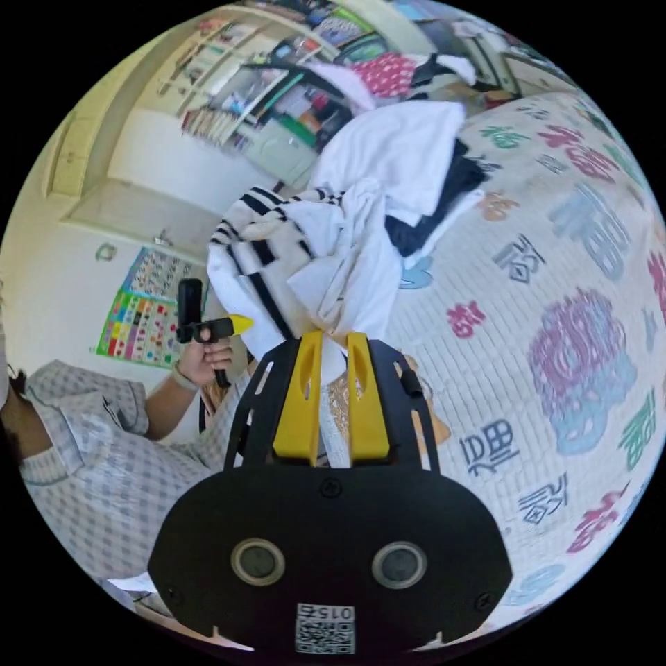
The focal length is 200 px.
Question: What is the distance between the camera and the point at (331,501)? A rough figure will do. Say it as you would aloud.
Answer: four centimetres

